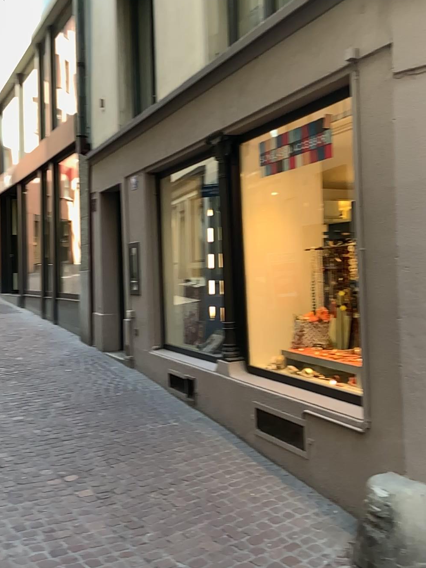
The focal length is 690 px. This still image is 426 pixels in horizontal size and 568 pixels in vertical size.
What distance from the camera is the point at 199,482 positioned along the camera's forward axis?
191 inches

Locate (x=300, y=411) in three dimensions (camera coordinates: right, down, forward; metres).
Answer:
(0.61, 0.89, 4.85)

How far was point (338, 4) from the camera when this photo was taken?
13.7ft

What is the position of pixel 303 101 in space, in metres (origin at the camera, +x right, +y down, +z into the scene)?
(0.64, -1.29, 4.83)

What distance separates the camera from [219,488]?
473 centimetres

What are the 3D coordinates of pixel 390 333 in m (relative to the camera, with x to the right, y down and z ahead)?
(0.99, 0.28, 3.85)

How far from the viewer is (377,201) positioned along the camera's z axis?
3855 mm

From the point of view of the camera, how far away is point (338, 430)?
4397mm

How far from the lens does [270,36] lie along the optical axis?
16.0 feet

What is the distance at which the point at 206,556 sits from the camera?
12.4 feet

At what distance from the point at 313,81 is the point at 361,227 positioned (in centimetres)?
112

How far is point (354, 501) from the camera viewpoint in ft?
13.6

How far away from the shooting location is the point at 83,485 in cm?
480
